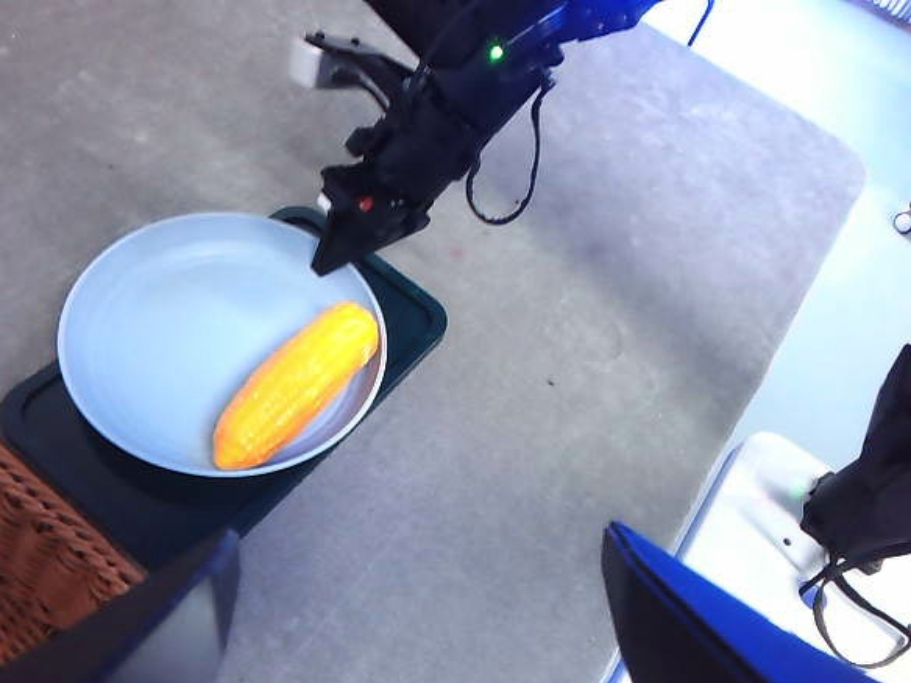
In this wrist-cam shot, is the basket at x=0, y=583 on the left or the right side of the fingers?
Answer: left
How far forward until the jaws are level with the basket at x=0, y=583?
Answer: 205 mm
